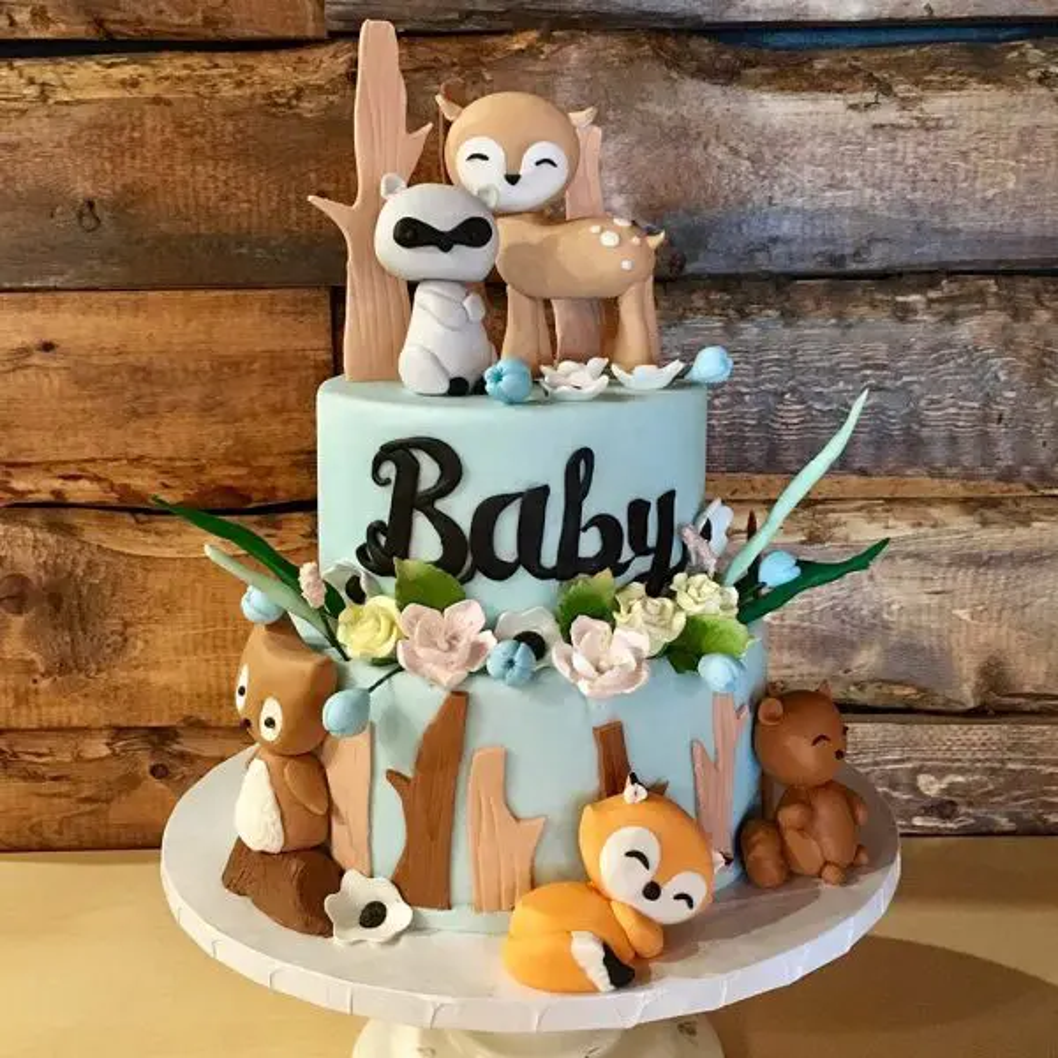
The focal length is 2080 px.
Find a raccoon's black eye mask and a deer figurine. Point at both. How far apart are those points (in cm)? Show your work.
Raccoon's black eye mask: at (441, 238), depth ≈ 83.9 cm
Deer figurine: at (543, 244), depth ≈ 88.3 cm
Difference across the image ≈ 4.2 cm
Depth difference = 88.3 − 83.9 = 4.4 cm
Distance = √(difference across the image² + depth difference²) = √(4.2² + 4.4²) = 6.1 cm
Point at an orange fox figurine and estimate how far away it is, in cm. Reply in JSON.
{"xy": [614, 896], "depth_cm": 81.7}
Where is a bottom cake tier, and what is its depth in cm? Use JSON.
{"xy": [526, 778], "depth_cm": 83.6}
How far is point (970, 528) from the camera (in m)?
1.131
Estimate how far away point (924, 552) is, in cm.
113.4
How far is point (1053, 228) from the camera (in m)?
1.085
